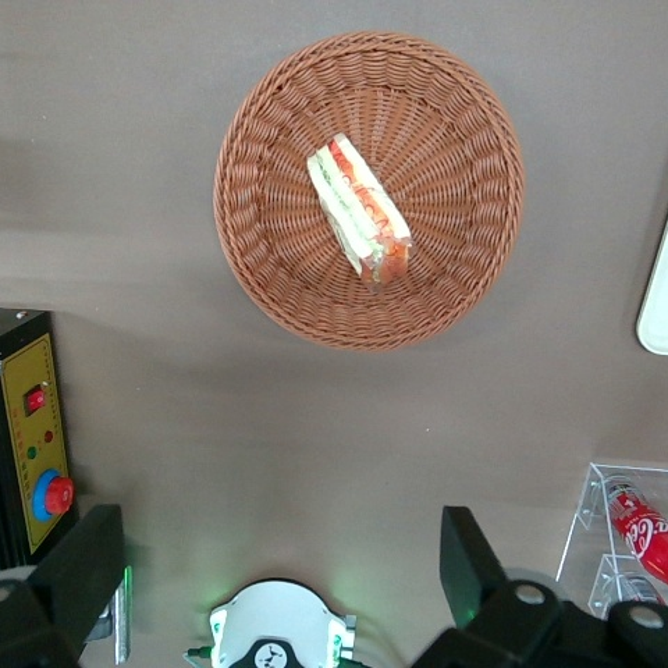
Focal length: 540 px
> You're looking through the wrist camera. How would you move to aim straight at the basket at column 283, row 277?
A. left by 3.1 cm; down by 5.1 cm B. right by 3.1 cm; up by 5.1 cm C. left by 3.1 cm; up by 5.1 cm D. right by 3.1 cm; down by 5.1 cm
C. left by 3.1 cm; up by 5.1 cm
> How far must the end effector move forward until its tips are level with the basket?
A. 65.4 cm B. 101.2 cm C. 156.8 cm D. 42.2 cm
D. 42.2 cm
